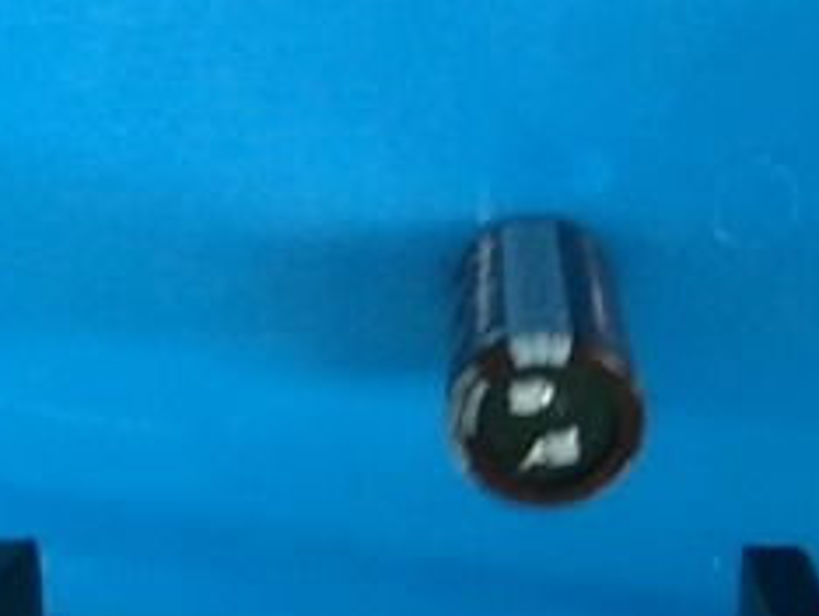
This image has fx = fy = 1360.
<question>Moving the capacitor away from the photo's centre by pushing: which side is the pusher on, right or left?
a: left b: right</question>
<answer>a: left</answer>
<question>Of two statements, 'the capacitor is left of the centre' and 'the capacitor is right of the centre', which is false, the first or the second?
a: the second b: the first</question>
<answer>b: the first</answer>
